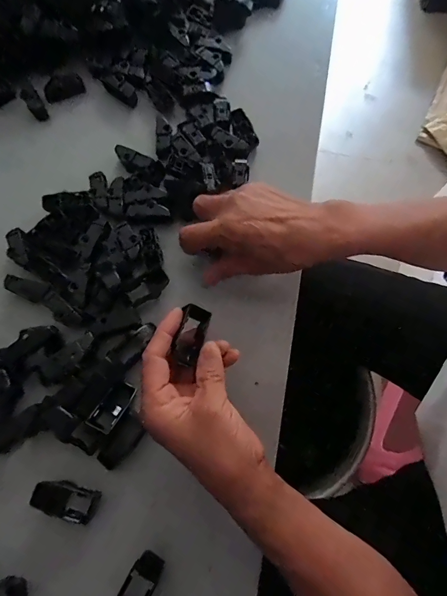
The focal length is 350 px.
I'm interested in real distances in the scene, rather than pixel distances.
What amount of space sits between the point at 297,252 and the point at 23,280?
0.26m

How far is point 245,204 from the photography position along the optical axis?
0.918 feet

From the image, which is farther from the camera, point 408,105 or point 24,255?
point 408,105

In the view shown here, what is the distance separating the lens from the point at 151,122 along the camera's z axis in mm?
394

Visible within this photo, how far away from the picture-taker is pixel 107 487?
0.967 ft

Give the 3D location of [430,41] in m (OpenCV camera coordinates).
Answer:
(0.712, -0.884, 1.215)

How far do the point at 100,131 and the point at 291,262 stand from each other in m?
0.28

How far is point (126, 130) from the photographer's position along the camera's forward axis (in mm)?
400

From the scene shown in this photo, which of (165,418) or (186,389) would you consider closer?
(165,418)

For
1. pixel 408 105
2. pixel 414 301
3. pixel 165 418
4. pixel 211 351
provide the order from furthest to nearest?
pixel 408 105 → pixel 414 301 → pixel 211 351 → pixel 165 418

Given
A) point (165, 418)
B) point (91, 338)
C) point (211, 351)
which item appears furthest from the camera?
point (91, 338)

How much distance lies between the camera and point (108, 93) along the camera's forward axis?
41.5 centimetres

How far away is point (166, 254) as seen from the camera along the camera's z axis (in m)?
0.35

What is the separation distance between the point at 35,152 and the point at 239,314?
29.8cm

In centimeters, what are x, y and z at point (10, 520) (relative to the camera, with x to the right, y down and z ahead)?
(-16.8, 17.5, 27.7)

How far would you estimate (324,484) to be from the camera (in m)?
0.46

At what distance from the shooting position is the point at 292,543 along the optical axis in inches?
9.01

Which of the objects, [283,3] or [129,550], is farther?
[283,3]

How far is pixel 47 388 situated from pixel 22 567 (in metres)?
0.13

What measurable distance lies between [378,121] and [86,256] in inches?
42.64

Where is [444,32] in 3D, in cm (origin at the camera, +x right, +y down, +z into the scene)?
(74.7, -89.8, 119.1)

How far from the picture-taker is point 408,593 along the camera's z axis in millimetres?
280

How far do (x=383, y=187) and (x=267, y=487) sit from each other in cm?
101.7
